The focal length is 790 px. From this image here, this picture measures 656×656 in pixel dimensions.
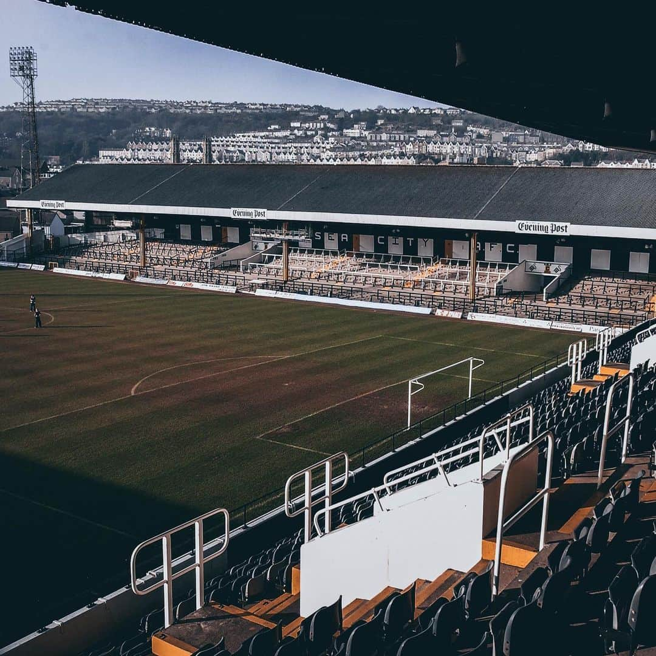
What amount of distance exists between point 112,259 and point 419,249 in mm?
27345

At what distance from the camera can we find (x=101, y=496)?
17.6 m

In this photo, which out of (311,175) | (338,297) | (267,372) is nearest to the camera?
(267,372)

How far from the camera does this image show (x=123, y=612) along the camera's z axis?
40.6 ft

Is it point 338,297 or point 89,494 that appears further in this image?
point 338,297

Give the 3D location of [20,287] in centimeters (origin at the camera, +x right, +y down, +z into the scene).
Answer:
(-2059, -271, 5281)

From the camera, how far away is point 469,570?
9719 millimetres

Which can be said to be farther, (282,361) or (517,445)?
(282,361)

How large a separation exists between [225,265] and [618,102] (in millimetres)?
48264

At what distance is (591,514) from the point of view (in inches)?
408

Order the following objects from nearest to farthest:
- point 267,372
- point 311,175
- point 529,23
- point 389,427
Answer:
point 529,23 → point 389,427 → point 267,372 → point 311,175

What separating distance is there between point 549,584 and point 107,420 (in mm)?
18277

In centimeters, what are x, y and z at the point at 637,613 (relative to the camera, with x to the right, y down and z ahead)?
(259, 238, 658)

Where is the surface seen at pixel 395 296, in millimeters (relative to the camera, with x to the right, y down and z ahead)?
(4249, -2001, 49406)

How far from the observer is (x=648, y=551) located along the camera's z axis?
8.00 meters

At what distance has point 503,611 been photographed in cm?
690

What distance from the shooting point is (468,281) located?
50156mm

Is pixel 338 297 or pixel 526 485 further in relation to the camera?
pixel 338 297

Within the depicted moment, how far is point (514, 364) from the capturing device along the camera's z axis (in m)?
31.5

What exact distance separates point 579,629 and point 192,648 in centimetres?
436

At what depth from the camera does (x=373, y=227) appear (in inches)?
2275

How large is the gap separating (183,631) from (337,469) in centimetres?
1027

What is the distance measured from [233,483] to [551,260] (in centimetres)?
3698
